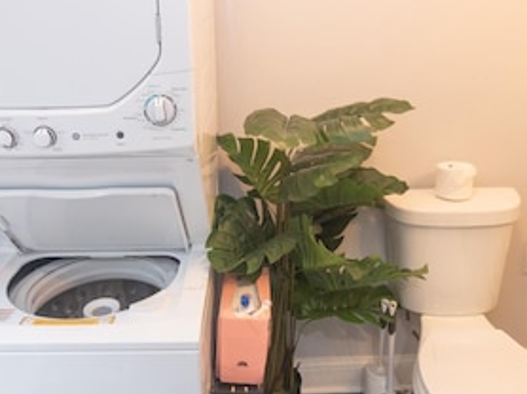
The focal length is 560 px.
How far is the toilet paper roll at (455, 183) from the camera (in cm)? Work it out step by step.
Edges: (434, 181), (475, 181)
Actual size ≈ 12.7 cm
Size in the image = 475 − 434 = 41 px
Distance = focal length × actual size ÷ size in the image = 560 × 12.7 ÷ 41 = 173.5 cm
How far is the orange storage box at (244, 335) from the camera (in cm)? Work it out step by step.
Edges: (262, 272), (255, 386)
Actual size ≈ 27.7 cm
Size in the image = √((262 − 255)² + (386 − 272)²) = 114 px
Distance = focal length × actual size ÷ size in the image = 560 × 27.7 ÷ 114 = 136.1 cm
